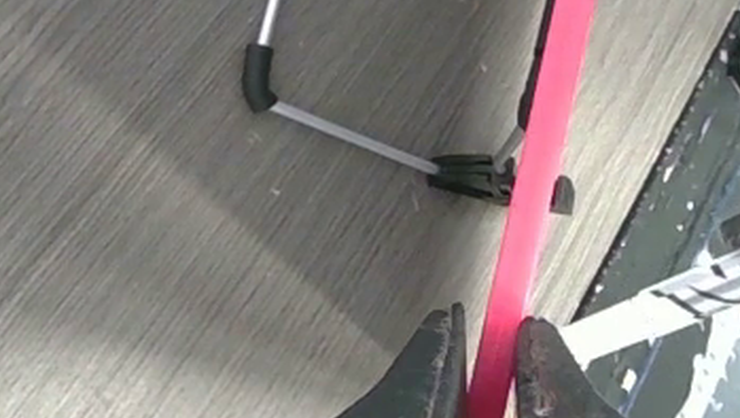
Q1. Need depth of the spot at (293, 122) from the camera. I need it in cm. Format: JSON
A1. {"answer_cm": 37.9}

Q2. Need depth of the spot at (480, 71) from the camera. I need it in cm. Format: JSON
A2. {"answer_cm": 43.6}

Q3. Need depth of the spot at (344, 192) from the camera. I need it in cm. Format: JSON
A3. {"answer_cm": 39.2}

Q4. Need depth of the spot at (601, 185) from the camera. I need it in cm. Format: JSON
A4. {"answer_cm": 48.8}

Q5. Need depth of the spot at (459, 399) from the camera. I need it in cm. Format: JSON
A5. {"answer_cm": 13.0}

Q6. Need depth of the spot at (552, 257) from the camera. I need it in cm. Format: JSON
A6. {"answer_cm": 46.5}

